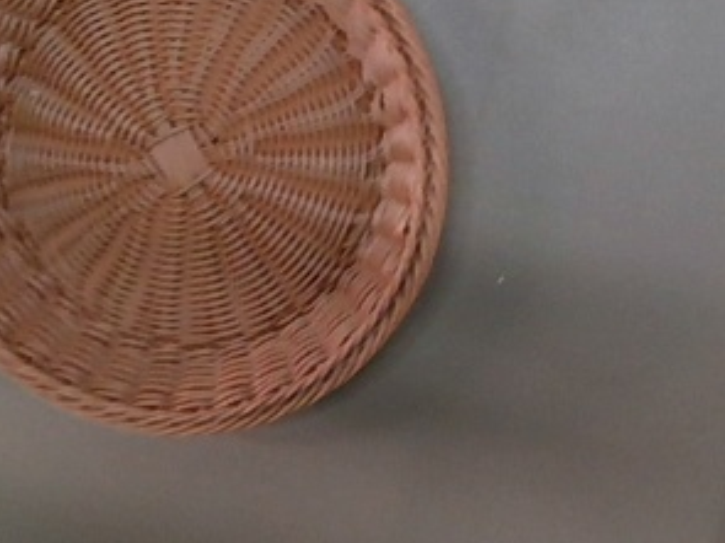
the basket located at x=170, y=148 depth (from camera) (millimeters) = 541
